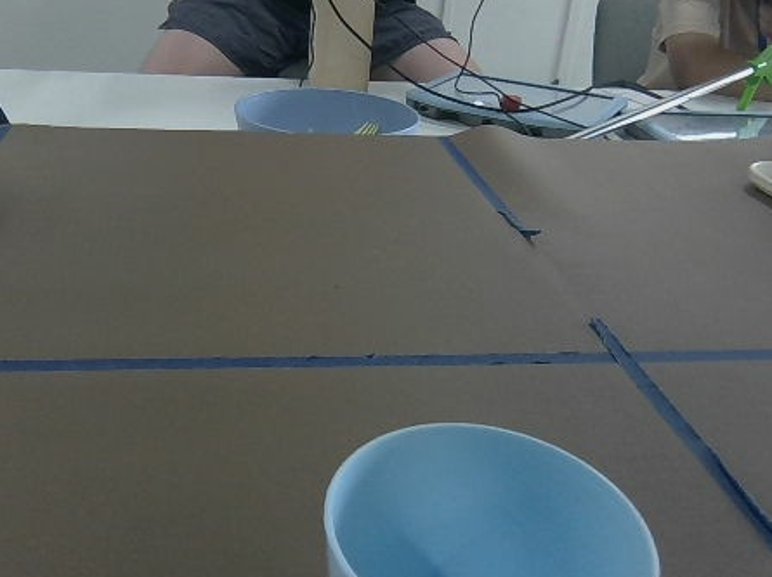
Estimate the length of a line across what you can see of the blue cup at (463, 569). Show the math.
Physical size: about 7.3 cm
Edges: (330, 569), (658, 569)
Size in pixels = 658 - 330 = 328 px
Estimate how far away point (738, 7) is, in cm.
155.2
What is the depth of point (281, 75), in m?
1.546
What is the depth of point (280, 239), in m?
0.534
